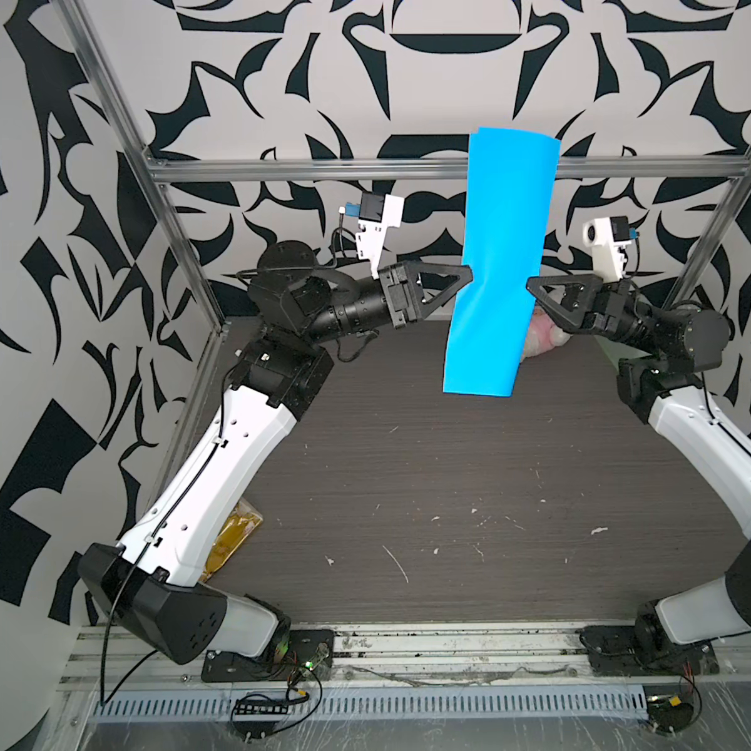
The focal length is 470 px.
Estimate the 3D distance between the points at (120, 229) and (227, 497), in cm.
70.2
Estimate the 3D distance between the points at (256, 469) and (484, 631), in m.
0.534
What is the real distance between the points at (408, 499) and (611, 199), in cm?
75.4
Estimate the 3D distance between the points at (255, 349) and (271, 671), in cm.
48.2
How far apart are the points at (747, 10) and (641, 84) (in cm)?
17.0
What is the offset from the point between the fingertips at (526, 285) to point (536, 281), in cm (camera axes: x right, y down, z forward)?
1.1, -0.4, -0.2
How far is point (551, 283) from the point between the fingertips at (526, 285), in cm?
3.0
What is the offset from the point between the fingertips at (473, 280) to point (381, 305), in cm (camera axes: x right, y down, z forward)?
-10.2, 3.1, -2.9
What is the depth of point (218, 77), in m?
0.820
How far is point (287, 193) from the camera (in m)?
0.992
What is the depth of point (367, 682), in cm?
73.3
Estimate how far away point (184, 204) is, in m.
1.007
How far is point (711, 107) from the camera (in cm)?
86.1
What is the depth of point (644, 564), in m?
0.848
